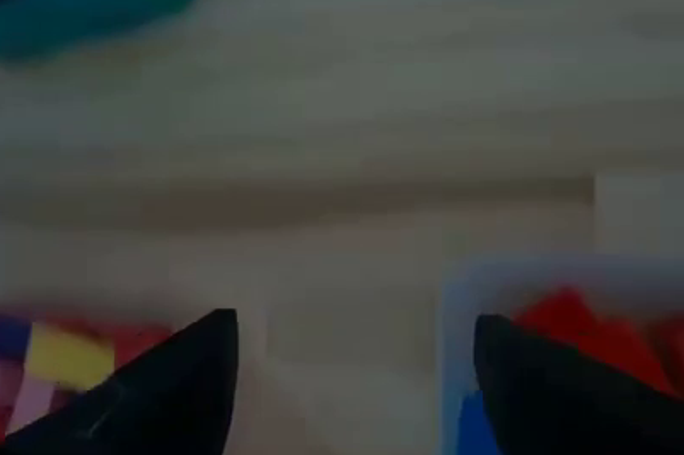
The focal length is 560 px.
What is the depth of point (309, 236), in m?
0.284
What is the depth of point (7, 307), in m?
0.359
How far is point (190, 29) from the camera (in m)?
0.324
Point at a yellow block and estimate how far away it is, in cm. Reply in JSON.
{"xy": [69, 360], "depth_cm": 28.3}
